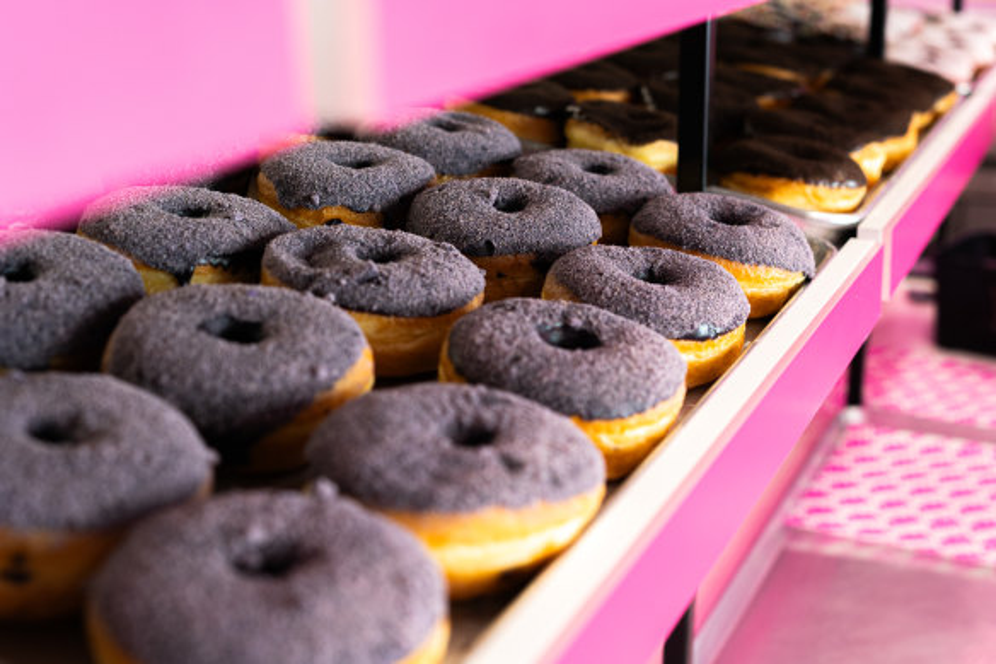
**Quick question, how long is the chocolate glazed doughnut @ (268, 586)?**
4.0 inches

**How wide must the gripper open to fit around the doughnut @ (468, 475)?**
3.7 inches

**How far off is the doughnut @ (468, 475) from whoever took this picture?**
20.7 inches

